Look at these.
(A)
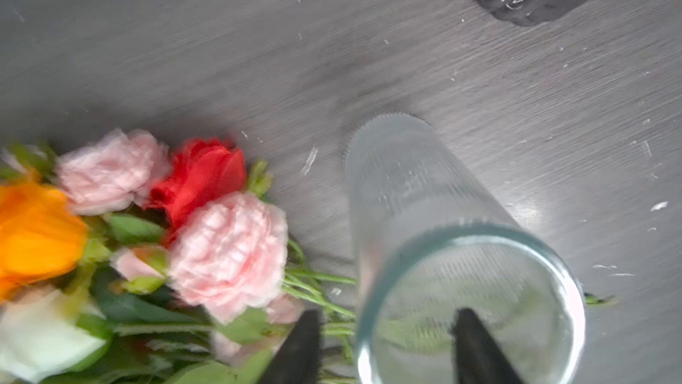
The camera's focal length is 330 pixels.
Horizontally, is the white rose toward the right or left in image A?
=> left
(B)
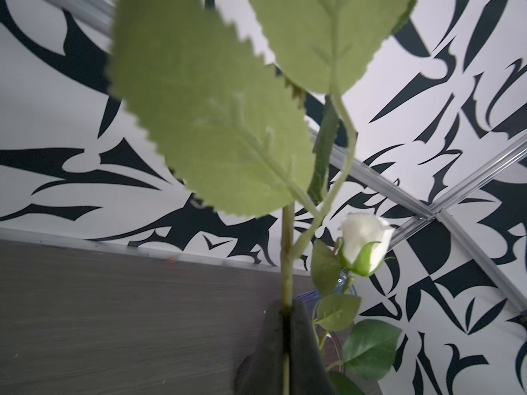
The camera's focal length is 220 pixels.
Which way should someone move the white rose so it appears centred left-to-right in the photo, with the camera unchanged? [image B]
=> left
